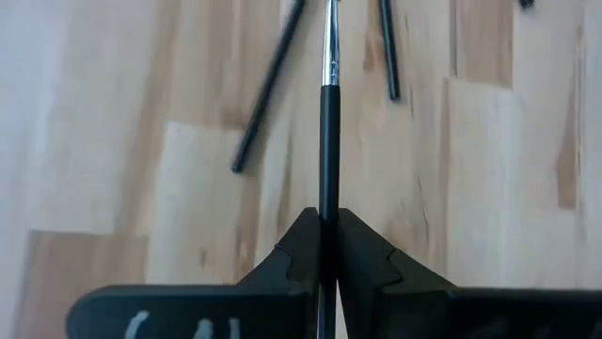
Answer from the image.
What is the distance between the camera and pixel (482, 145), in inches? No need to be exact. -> Its depth is about 6in.
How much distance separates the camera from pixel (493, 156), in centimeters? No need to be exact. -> 16cm or so.
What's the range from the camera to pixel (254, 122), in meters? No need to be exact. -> Roughly 0.14m from the viewpoint.
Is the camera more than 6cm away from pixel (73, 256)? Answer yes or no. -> yes
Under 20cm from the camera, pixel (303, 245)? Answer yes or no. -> yes
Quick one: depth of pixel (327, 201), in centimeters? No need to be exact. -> 10cm.
